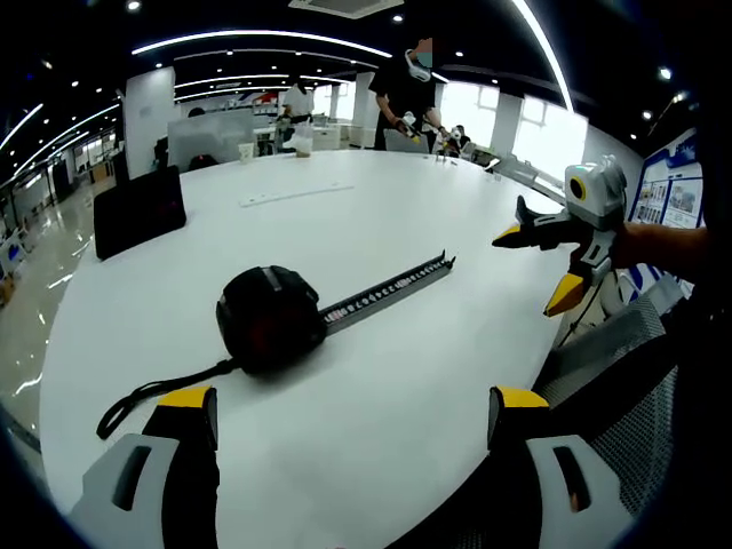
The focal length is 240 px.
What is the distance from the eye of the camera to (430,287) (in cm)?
32.3

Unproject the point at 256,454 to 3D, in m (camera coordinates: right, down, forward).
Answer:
(-0.080, 0.137, 0.138)

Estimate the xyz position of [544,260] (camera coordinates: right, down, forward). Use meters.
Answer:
(0.451, -0.044, 0.458)

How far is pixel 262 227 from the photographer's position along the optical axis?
411mm

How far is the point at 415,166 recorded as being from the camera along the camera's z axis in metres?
1.083

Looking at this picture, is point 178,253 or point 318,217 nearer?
point 178,253

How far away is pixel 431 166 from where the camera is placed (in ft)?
3.861

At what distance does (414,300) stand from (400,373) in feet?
0.359

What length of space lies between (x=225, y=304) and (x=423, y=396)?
0.186m

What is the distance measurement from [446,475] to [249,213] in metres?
0.529

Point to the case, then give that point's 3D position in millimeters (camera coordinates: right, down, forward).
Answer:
[270, 315], at (-63, 26, 162)

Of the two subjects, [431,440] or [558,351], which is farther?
[558,351]

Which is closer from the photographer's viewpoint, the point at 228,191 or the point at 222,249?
the point at 222,249

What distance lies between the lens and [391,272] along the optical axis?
34.1 cm

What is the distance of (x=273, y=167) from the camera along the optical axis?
79.5cm

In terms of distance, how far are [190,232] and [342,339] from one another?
36.8 cm

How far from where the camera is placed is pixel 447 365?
22.5cm

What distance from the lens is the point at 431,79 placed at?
1301 millimetres
